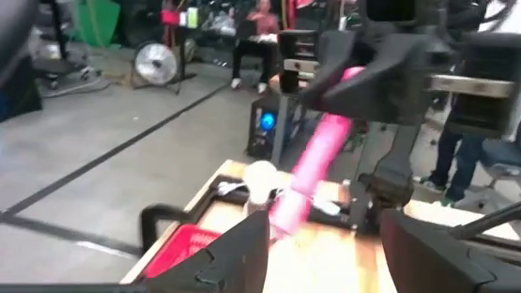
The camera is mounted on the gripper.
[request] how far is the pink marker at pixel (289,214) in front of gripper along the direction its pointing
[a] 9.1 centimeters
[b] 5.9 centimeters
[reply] [b]
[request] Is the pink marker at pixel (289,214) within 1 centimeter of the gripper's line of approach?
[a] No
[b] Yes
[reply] [a]
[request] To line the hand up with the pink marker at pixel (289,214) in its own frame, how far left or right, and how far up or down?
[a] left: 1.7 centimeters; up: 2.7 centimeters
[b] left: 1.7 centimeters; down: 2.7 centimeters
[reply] [b]
